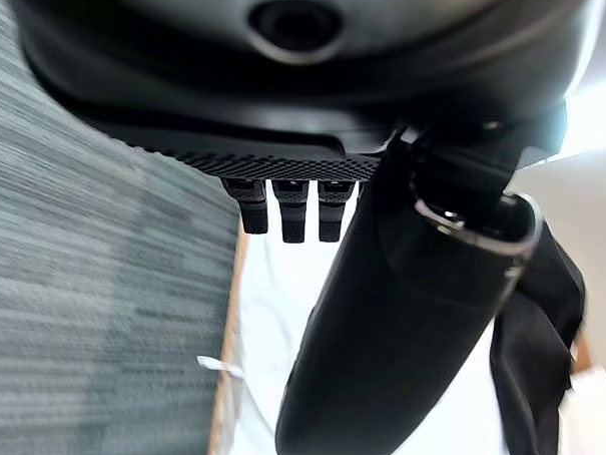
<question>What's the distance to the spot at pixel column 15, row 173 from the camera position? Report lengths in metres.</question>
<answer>0.530 metres</answer>
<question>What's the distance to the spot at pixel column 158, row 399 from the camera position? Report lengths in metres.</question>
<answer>0.603 metres</answer>
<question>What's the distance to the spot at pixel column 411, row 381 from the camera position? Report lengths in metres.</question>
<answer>0.066 metres</answer>
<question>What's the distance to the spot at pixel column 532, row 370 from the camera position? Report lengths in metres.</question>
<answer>0.238 metres</answer>
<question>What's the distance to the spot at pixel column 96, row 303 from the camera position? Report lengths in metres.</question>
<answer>0.567 metres</answer>
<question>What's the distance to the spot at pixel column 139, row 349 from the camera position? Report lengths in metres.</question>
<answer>0.599 metres</answer>
